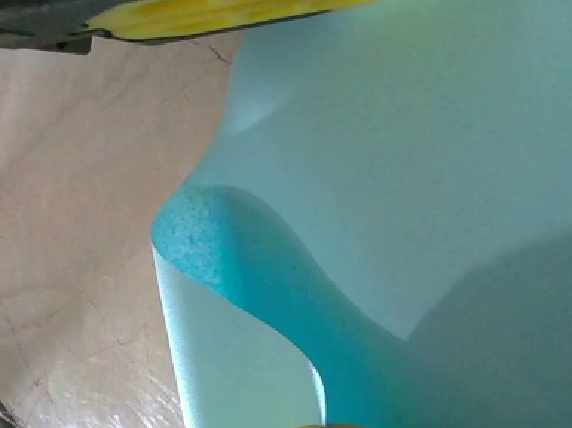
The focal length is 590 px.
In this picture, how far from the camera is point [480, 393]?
3.1 inches
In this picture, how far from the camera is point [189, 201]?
5.2 inches
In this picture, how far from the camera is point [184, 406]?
5.6 inches
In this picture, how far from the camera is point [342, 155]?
3.8 inches
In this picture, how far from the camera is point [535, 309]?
3.3 inches
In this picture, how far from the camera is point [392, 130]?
4.0 inches
